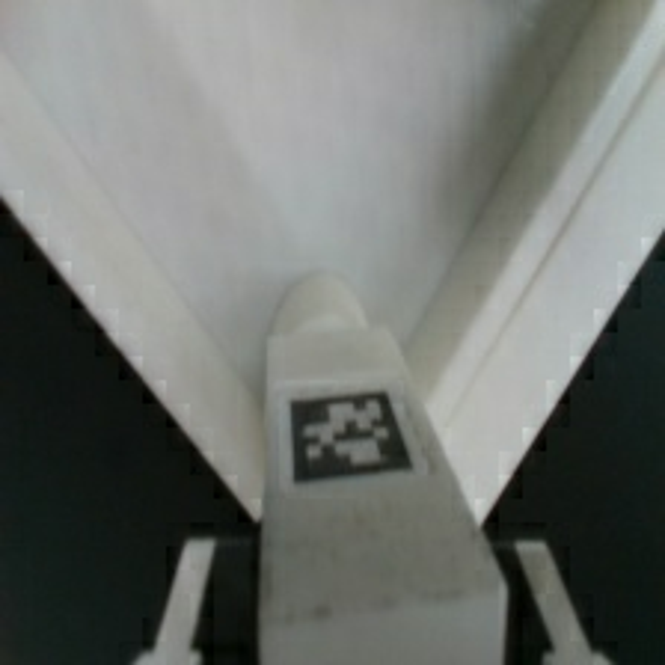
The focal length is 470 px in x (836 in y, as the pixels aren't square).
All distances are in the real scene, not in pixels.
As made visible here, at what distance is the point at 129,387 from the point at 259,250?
0.049 metres

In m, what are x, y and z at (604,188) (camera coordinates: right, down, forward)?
(0.070, -0.020, 0.123)

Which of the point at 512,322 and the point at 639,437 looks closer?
the point at 512,322

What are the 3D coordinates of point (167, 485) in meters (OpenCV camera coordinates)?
(-0.057, 0.030, 0.157)

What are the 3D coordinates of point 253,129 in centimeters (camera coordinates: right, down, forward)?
(-2.4, -3.3, 13.7)

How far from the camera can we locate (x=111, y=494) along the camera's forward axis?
0.155 m

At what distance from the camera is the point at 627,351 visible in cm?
16.4

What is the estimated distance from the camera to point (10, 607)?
0.159 metres

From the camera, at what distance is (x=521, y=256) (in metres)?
0.124

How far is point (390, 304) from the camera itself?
0.150 meters

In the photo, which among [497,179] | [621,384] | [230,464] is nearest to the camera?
[230,464]

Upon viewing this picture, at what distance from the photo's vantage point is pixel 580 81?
0.130 metres

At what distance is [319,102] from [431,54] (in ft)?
0.112

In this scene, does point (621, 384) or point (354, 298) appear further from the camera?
point (621, 384)

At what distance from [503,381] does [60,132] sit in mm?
129

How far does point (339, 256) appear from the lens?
146 mm

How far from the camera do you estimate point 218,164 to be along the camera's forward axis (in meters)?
0.138

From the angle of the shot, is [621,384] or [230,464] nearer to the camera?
[230,464]

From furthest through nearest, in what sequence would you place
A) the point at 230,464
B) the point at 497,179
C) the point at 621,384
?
the point at 621,384 → the point at 497,179 → the point at 230,464

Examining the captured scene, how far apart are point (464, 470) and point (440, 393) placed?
0.62 inches

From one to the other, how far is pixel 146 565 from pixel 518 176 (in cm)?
14.0

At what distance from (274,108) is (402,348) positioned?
0.059m

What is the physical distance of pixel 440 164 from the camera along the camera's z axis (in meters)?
0.144
